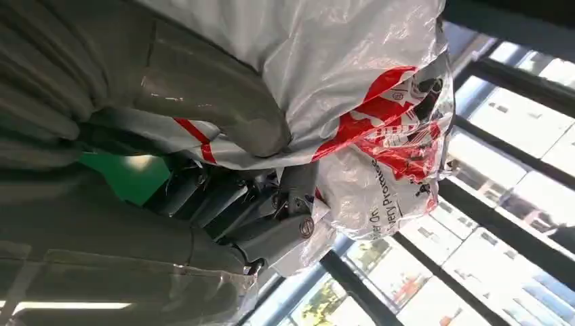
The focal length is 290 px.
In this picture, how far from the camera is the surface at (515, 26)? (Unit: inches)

Approx. 10.6 inches.

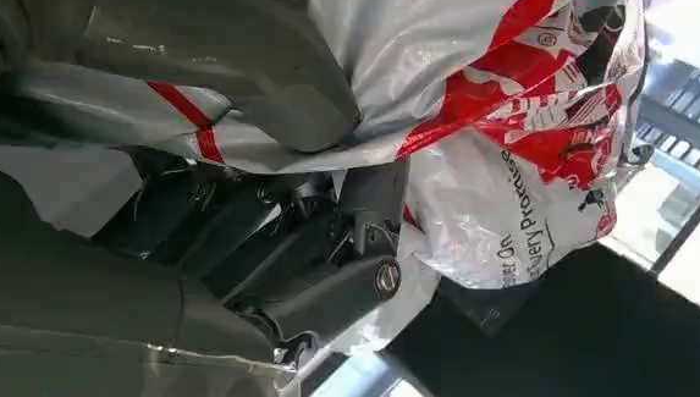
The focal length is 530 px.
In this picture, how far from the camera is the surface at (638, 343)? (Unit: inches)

Approx. 11.9 inches.

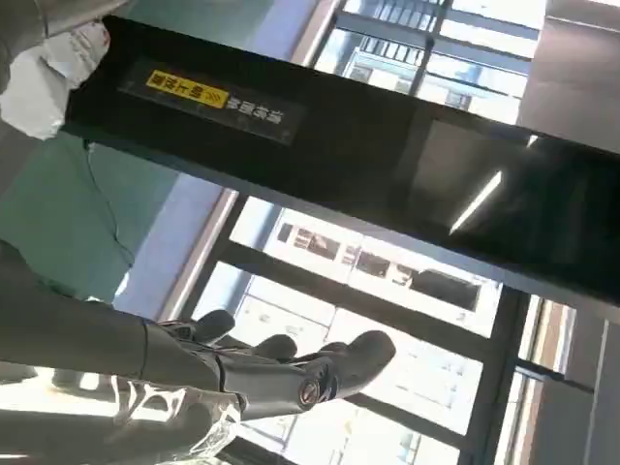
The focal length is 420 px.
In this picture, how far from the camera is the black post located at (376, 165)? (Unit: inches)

Approx. 16.2 inches.

